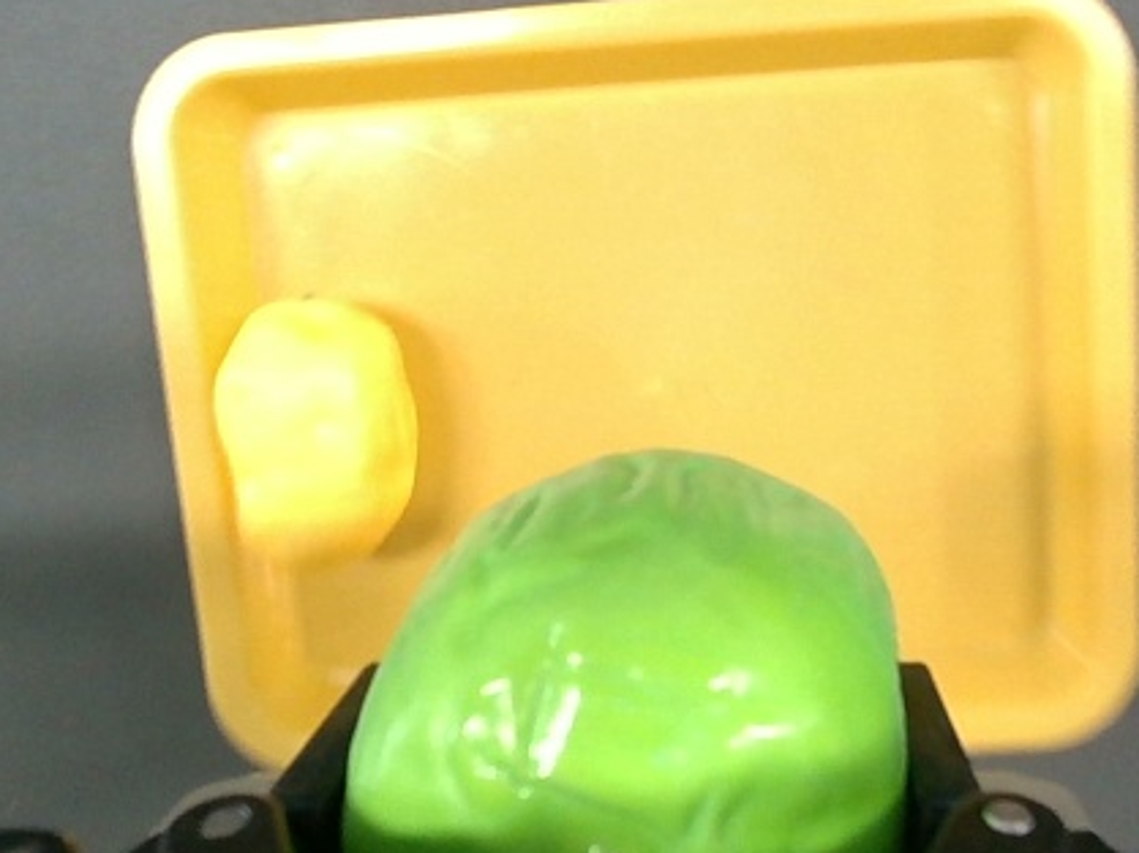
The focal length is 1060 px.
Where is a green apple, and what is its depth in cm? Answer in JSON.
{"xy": [628, 756], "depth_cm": 10.5}
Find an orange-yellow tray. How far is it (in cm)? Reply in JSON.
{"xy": [810, 235], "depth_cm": 37.1}
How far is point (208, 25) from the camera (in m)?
0.368
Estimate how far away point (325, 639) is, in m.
0.394
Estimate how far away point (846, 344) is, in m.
0.375
